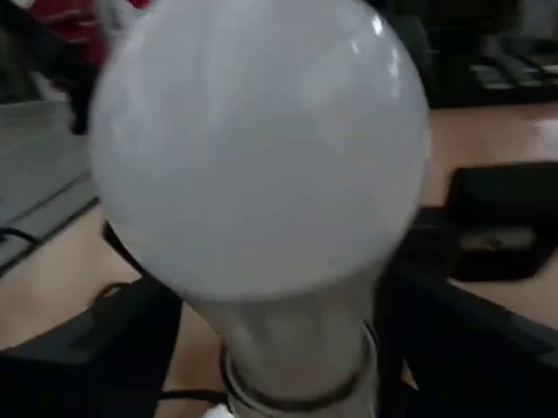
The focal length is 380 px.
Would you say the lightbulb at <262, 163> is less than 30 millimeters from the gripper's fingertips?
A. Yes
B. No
B
